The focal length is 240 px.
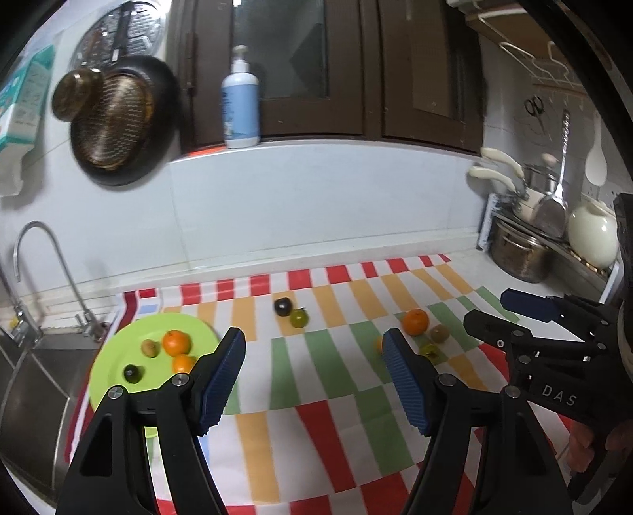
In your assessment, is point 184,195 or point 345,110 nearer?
point 184,195

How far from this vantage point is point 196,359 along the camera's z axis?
0.283 metres

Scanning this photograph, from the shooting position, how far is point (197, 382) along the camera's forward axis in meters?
0.072

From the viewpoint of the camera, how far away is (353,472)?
173 mm

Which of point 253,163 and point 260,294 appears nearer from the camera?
point 253,163

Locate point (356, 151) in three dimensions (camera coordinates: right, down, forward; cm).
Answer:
(7.7, -21.0, 39.3)

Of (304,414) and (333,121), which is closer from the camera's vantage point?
(304,414)

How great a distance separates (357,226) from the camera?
47.4 centimetres

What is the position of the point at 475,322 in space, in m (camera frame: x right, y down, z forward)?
(0.105, 0.035, 0.130)

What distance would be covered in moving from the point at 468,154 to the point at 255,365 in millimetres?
710

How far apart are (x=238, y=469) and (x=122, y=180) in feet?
1.436

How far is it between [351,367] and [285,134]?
41.3 centimetres

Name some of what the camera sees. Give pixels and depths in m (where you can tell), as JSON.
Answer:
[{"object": "sink", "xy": [36, 369]}, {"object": "brownish fruit", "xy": [150, 348], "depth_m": 0.278}]

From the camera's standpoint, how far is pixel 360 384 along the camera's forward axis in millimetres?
269

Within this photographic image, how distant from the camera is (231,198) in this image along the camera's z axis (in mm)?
382

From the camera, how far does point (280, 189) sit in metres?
0.397

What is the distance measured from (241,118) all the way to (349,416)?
0.444 m

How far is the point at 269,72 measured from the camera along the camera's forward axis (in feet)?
1.134
